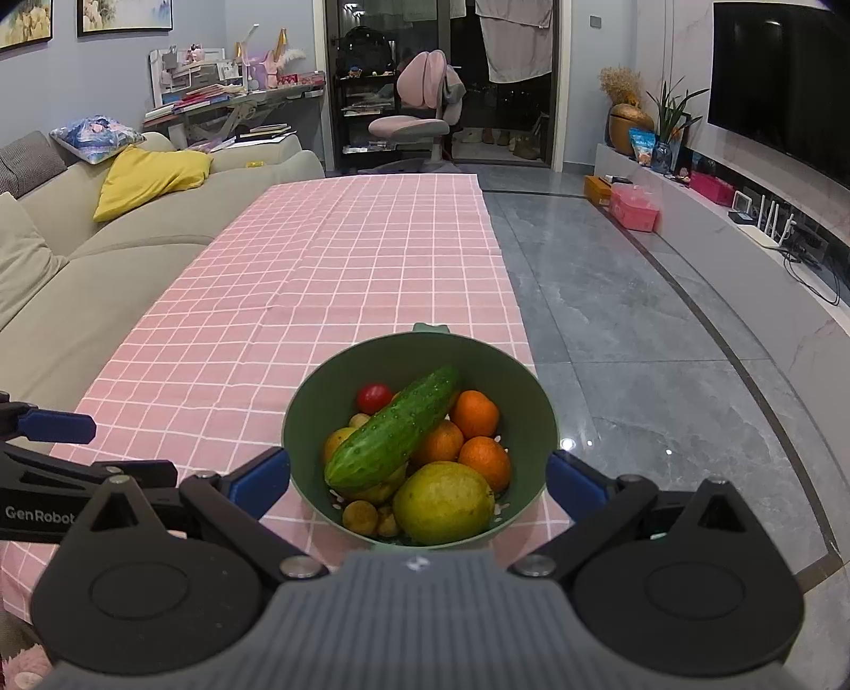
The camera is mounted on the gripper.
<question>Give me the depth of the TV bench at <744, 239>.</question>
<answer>43.8 in</answer>
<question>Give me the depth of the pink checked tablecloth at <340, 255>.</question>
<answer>25.8 in</answer>
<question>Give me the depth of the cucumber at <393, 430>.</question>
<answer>10.0 in</answer>
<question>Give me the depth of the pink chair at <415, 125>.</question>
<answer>77.8 in</answer>
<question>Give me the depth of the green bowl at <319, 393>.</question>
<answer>12.4 in</answer>
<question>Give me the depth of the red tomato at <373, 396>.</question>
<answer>13.4 in</answer>
